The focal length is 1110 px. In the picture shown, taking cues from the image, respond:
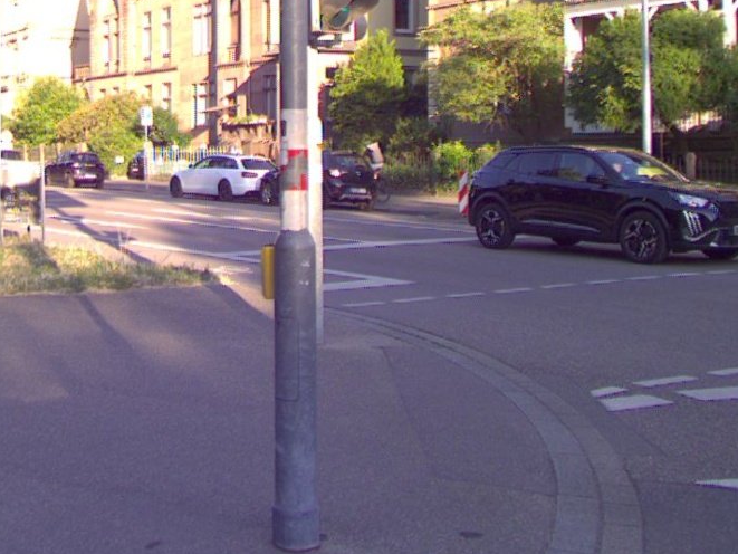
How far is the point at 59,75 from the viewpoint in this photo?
61.7 metres

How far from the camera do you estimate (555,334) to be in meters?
9.72

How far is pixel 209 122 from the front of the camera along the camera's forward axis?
5727cm

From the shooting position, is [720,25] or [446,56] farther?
[446,56]

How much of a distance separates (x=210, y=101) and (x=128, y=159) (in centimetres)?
583

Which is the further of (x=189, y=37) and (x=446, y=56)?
(x=189, y=37)

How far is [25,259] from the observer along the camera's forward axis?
13115mm

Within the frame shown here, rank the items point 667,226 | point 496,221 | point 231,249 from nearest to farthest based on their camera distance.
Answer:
point 667,226 → point 231,249 → point 496,221

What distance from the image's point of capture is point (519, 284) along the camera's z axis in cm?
1297

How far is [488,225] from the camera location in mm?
18227

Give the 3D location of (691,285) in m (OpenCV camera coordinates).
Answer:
(3.30, 0.03, 13.17)

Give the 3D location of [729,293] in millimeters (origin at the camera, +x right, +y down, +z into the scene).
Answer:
(3455, 93, 12464)

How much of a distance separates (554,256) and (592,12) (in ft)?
75.1

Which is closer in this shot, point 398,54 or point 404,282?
point 404,282

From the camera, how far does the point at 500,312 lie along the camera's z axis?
36.0 feet

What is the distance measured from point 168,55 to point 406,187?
27769mm

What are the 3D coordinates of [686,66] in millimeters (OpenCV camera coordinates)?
(7625, -5140, 30020)

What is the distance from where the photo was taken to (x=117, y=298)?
33.9 feet

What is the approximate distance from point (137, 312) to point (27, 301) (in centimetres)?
117

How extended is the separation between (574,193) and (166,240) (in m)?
6.30

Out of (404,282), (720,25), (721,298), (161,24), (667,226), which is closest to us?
(721,298)

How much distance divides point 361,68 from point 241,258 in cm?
2942

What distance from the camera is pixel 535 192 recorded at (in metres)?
17.4
